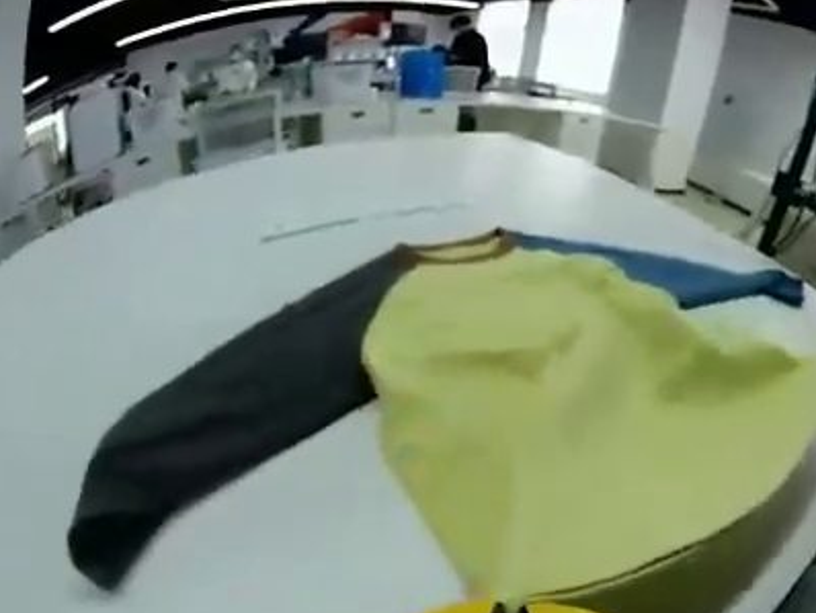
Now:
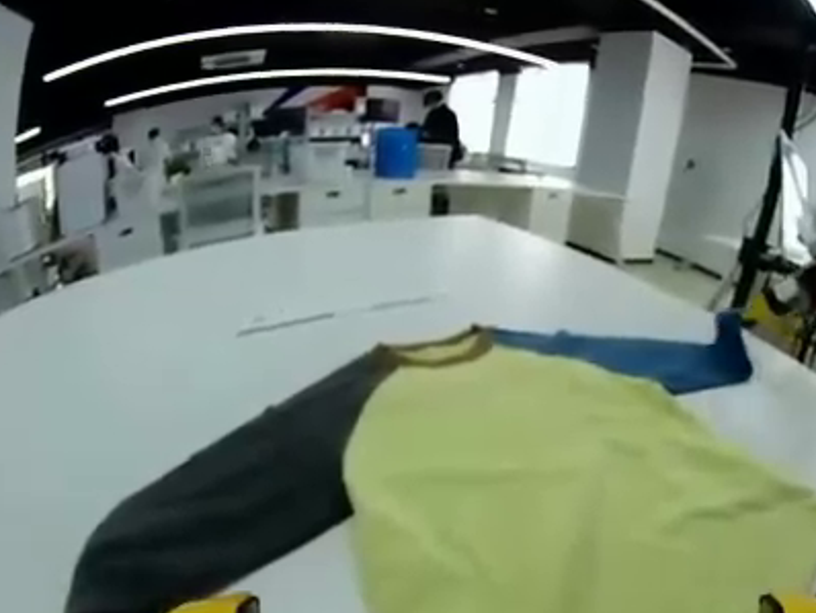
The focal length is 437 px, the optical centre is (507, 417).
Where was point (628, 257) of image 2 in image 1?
[659, 187]
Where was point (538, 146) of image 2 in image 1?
[569, 72]
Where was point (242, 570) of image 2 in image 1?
[260, 458]
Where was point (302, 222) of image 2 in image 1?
[325, 140]
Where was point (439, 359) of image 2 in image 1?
[461, 258]
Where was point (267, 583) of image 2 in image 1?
[277, 469]
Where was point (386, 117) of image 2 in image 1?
[412, 41]
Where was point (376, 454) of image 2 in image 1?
[396, 339]
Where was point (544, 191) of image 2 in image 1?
[575, 115]
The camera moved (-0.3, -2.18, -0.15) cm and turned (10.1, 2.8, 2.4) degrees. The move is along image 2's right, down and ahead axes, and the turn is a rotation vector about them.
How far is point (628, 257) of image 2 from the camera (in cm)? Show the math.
In image 1: (659, 187)
Lens distortion: too large to triangulate
Depth by eye ≈ 424.9 cm
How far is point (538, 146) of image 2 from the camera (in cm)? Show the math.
In image 1: (569, 72)
Lens distortion: too large to triangulate
Depth by eye ≈ 511.1 cm
